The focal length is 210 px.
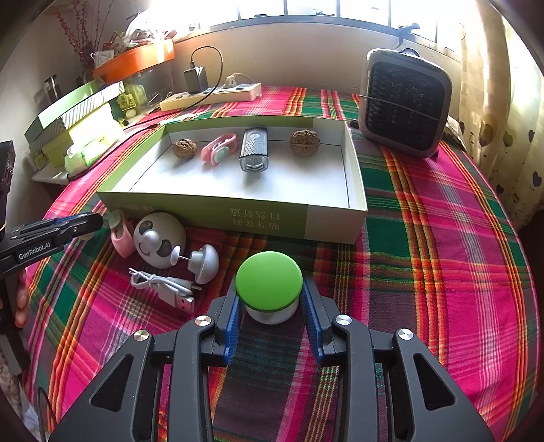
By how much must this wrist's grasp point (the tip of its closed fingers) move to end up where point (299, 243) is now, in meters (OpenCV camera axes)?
(0.020, -0.025, 0.019)

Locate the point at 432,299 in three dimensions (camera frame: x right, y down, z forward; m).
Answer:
(0.114, 0.050, 0.108)

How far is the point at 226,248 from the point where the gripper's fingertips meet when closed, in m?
0.04

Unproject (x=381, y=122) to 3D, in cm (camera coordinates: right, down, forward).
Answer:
(13.7, -12.9, 20.8)

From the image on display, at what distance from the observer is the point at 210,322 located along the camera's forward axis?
76 millimetres

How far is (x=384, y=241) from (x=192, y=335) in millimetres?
142

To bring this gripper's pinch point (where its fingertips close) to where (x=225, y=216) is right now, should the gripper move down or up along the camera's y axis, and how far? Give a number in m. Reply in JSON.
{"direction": "up", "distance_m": 0.045}

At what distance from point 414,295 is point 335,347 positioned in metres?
0.09

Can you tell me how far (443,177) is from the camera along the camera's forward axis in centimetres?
19.3

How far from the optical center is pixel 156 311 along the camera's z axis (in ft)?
0.39

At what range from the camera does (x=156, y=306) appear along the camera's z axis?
0.400ft

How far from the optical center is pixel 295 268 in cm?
10.4

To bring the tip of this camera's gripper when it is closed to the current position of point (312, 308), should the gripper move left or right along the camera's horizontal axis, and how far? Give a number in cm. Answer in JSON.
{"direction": "right", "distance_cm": 1.7}

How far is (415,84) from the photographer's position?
0.486 ft

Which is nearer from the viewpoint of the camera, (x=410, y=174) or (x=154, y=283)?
(x=154, y=283)

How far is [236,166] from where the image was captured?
21.2cm

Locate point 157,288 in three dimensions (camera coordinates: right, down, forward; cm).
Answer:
(-7.5, 4.0, 12.0)

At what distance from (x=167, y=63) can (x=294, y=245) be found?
2.321 ft

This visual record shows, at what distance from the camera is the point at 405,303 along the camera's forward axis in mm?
111

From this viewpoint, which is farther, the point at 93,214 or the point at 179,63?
the point at 179,63

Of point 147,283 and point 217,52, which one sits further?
point 217,52

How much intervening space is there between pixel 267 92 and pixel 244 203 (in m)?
0.42

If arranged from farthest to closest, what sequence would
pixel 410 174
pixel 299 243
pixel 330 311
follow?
pixel 410 174 → pixel 299 243 → pixel 330 311

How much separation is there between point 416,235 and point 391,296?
64mm

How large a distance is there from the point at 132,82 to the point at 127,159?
457mm

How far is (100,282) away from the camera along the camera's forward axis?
0.13 metres

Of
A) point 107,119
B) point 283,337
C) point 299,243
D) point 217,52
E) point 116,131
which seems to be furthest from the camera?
point 217,52
